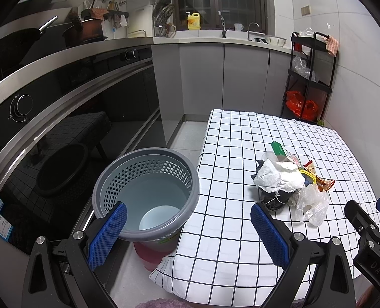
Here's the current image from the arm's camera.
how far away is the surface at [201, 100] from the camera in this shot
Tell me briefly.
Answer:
Roughly 50.7in from the viewpoint.
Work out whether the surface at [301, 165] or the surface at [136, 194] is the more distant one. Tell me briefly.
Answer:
The surface at [136, 194] is further.
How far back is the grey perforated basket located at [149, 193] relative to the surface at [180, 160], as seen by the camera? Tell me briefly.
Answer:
Roughly 4.5in.
